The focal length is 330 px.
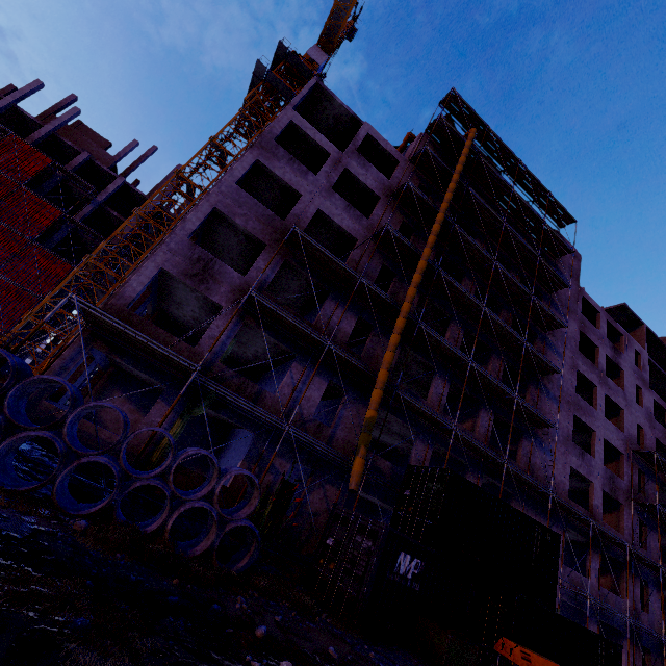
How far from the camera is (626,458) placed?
2712cm

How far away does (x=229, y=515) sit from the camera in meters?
8.76

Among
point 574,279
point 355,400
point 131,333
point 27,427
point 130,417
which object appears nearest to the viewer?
point 27,427

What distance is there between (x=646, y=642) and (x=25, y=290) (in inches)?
2141

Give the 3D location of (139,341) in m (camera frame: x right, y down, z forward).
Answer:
(-6.35, 0.29, 10.96)

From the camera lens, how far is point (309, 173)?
744 inches

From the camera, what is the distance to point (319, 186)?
19.0 metres

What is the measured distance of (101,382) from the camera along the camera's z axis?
18484mm

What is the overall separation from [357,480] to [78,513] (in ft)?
26.2

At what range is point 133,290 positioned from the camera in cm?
1311

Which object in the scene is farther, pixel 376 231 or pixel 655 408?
pixel 655 408

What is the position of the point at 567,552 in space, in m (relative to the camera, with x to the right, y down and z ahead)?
(18.93, 17.67, 26.86)

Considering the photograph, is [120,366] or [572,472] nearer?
[120,366]

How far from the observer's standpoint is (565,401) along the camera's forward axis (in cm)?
2508

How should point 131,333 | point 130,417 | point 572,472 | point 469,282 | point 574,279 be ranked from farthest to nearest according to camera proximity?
point 574,279 → point 572,472 → point 469,282 → point 130,417 → point 131,333

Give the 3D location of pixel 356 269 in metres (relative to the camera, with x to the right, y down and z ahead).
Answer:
(1.29, -3.54, 18.41)

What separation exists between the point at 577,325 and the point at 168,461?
3267cm

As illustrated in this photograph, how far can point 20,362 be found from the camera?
25.1 feet

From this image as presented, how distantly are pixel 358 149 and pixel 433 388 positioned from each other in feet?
57.6

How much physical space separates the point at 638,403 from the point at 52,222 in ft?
202

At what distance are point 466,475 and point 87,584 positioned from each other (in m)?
18.5

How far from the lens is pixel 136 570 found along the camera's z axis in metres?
5.98

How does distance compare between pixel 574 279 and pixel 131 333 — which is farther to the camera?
pixel 574 279
